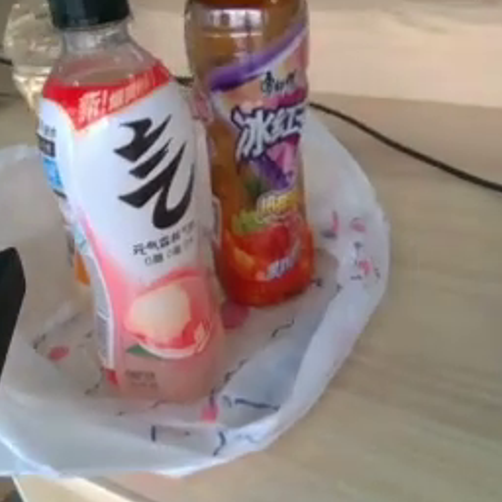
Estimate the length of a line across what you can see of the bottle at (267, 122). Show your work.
Physical size ~ 5.0 cm
Opposite edges: (207, 124), (303, 121)
Apparent size = sqrt((303 - 207)**2 + (124 - 121)**2) = 96 px
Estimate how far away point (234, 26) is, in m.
0.296
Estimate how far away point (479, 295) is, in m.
0.377
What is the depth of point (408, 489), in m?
0.285
